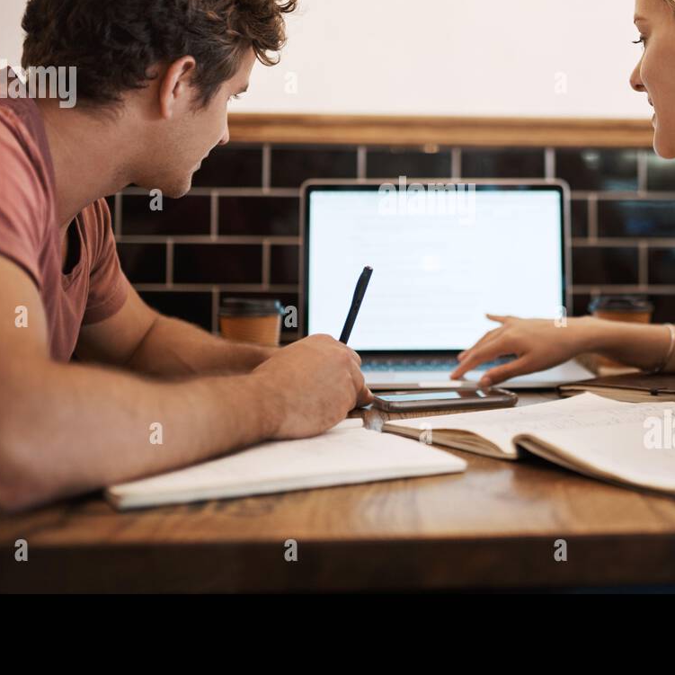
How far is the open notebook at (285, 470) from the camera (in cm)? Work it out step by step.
Endpoints: (105, 495), (458, 456)
True size ≈ 27.1 cm
Apparent size = √((458 - 105)² + (495 - 456)²) = 355 px
Focal length ≈ 870 px
Depth = focal length · true size / apparent size = 870 · 27.1 / 355 = 66.4 cm
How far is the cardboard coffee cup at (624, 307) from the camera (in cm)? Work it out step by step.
Endpoints: (589, 304), (652, 310)
True size ≈ 11.1 cm
Apparent size = √((652 - 589)² + (310 - 304)²) = 63 px
Depth = focal length · true size / apparent size = 870 · 11.1 / 63 = 153.3 cm
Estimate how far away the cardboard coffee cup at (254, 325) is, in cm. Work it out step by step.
Endpoints: (218, 322), (282, 322)
True size ≈ 10.6 cm
Apparent size = 282 - 218 = 64 px
Depth = focal length · true size / apparent size = 870 · 10.6 / 64 = 144.1 cm
